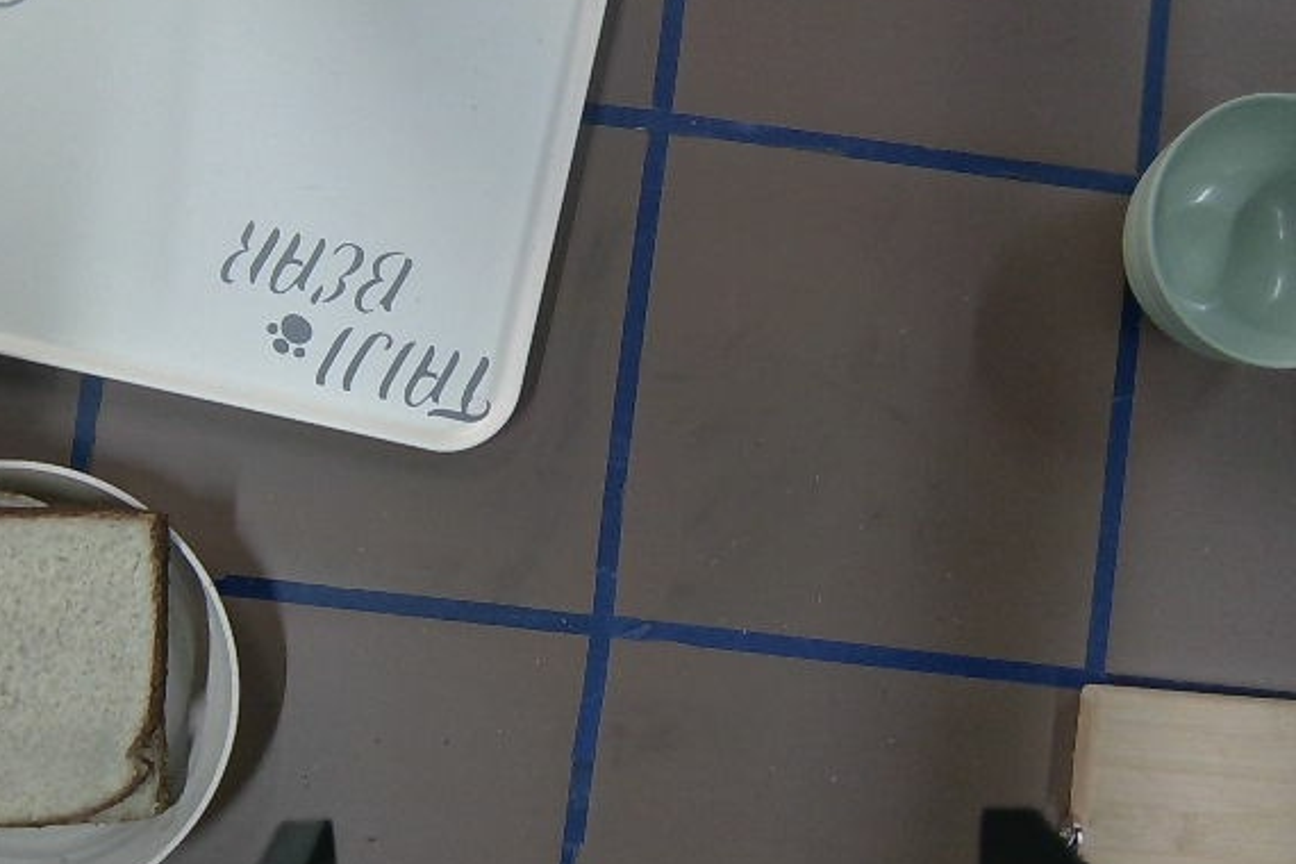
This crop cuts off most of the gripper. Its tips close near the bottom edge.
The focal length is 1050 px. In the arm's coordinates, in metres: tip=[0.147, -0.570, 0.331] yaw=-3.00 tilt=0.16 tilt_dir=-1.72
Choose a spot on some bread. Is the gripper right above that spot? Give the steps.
Bread: at (30, 628)
Going straight down, the gripper lands at: (570, 628)
Offset right in the picture ≈ -0.231 m
Offset up in the picture ≈ 0.009 m
Picture right, in the arm's axes = (cos(yaw), sin(yaw)) = (cos(-3.00), sin(-3.00)) = (-0.990, -0.141)
Picture up, in the arm's axes = (-sin(yaw), cos(yaw)) = (0.141, -0.990)
Move = offset right × picture right + offset up × picture up = -0.231 × (-0.990, -0.141) + 0.009 × (0.141, -0.990) = (0.230, 0.024) m
New position = tip + move = (0.147, -0.570) + (0.230, 0.024) = (0.377, -0.546) m
Distance to move = √(0.230² + 0.024²) = 0.231 m
Lined up (within 0.02 m)? 0.231 ≥ 0.02, so no
